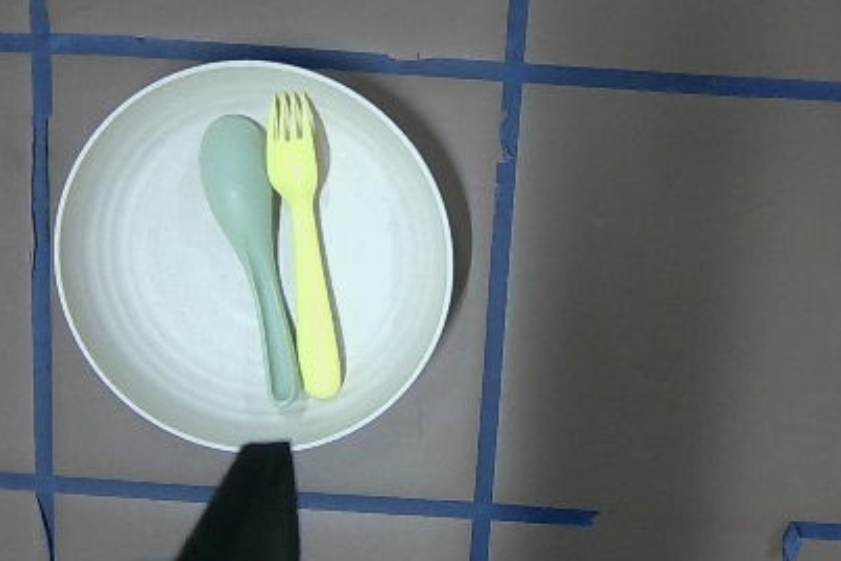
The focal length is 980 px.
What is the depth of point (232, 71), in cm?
48.1
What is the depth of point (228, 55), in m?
0.491
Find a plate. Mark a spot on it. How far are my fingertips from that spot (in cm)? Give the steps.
Where the fingertips would meet: pixel (586, 465), depth ≈ 15.9 cm
Plate: pixel (153, 288), depth ≈ 51.0 cm
Forward = object depth - fingertip depth = 51.0 - 15.9 = 35.1 cm
Right of the fingertips ≈ -20.1 cm
Down from the fingertips ≈ -0.7 cm
Straight-line distance = √(forward² + right² + down²) = √(35.1² + (-20.1)² + (-0.7)²) = 40.5 cm
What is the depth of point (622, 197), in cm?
50.1
